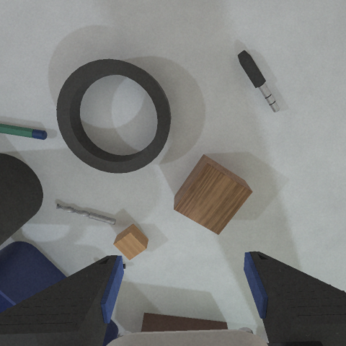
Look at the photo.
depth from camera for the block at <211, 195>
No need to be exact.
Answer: Approx. 23 cm.
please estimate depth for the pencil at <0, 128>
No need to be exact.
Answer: Approx. 24 cm.
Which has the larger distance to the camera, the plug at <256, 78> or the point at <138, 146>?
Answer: The point at <138, 146>.
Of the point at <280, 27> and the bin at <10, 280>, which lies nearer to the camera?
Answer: The point at <280, 27>.
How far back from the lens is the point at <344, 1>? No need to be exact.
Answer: Approx. 21 cm.
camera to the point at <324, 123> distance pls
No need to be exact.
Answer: Approx. 24 cm.
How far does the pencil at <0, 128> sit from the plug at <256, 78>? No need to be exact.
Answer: Approx. 24 cm.
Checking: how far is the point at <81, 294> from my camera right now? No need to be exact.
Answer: Approx. 10 cm.
